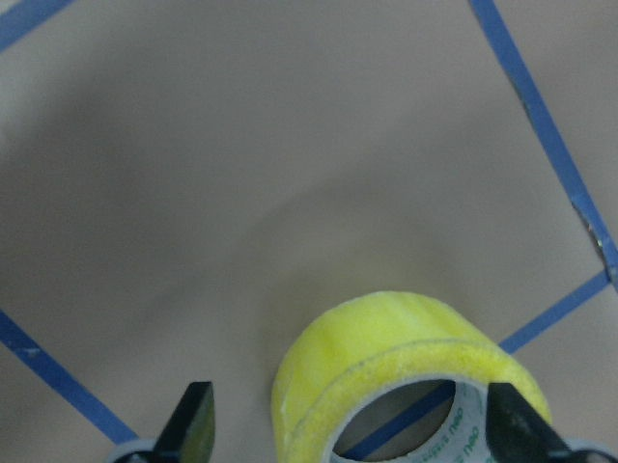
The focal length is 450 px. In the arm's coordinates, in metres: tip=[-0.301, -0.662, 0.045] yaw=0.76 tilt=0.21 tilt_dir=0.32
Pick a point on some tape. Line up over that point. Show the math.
Tape: pixel (379, 342)
Where the gripper would land: (345, 391)
Gap right in the image ≈ 0.016 m
Gap up in the image ≈ 0.012 m
Image right, in the arm's axes = (cos(yaw), sin(yaw)) = (cos(0.76), sin(0.76)) = (0.725, 0.689)
Image up, in the arm's axes = (-sin(yaw), cos(yaw)) = (-0.689, 0.725)
Move = gap right × image right + gap up × image up = 0.016 × (0.725, 0.689) + 0.012 × (-0.689, 0.725) = (0.003, 0.020) m
Target = tip + move = (-0.301, -0.662) + (0.003, 0.020) = (-0.298, -0.642) m
Length of the move = √(0.003² + 0.020²) = 0.02022 m
Already lined up (within 0.02 m)? 0.02022 ≥ 0.02, so no
